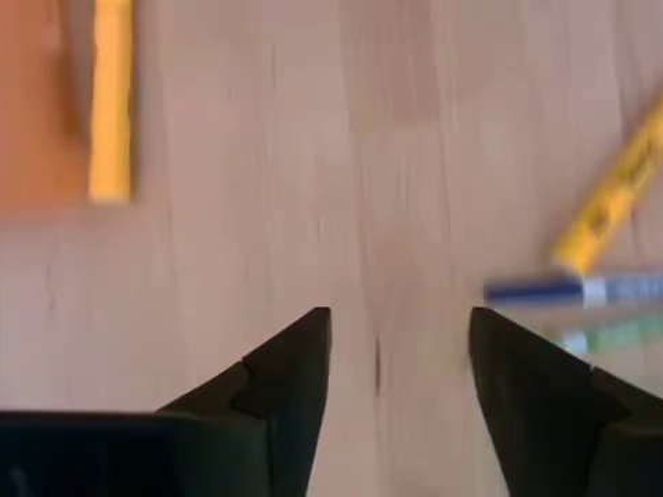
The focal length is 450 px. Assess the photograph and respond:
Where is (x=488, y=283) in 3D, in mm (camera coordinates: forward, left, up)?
(222, -79, -18)

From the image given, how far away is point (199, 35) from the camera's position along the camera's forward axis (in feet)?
0.77

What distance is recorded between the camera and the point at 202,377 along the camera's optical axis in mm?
228

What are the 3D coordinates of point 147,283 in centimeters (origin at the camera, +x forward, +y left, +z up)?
(23.1, 9.3, -1.8)

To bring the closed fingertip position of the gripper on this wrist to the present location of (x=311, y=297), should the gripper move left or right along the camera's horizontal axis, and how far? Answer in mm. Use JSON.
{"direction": "left", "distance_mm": 26}

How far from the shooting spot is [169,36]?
235mm

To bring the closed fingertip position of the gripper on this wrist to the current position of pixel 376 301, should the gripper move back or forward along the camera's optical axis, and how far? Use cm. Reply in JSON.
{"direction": "forward", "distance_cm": 11.6}

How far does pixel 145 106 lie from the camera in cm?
23.4

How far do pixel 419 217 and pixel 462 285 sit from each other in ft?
0.13

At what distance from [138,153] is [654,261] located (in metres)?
0.27

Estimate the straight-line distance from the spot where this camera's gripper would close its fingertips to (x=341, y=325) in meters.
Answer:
0.12

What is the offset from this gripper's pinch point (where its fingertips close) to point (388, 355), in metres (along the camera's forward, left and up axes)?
(0.115, -0.013, -0.034)

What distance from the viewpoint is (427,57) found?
22.8 cm

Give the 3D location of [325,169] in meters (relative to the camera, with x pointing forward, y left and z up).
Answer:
(0.228, 0.003, 0.040)

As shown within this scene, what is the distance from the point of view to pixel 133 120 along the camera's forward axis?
0.23 m

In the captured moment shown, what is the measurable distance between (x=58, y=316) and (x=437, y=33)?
24.2 cm

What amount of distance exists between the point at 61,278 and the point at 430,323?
18.9 cm

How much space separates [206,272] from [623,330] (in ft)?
0.69

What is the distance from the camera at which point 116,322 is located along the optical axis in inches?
9.08

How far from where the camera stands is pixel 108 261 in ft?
0.76

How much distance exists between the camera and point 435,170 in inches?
8.89

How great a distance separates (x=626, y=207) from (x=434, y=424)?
141 millimetres
